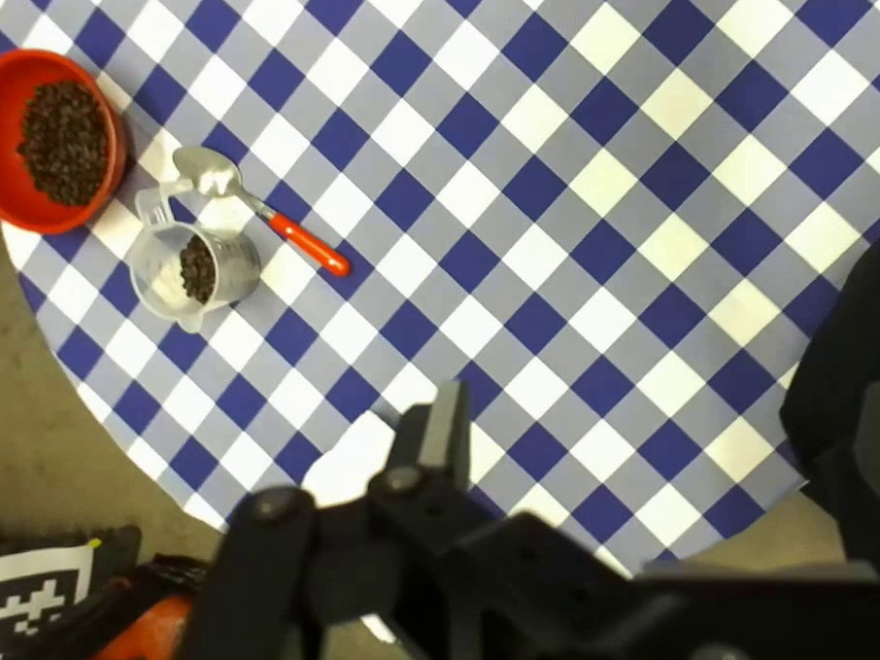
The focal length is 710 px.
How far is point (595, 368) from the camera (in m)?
0.626
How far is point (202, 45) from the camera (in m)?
0.652
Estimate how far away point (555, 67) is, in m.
0.597
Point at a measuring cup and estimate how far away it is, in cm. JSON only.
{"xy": [153, 259], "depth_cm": 63.9}
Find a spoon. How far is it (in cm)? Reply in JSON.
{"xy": [205, 166], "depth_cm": 64.8}
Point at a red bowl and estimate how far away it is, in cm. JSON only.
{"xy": [19, 69], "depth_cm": 63.6}
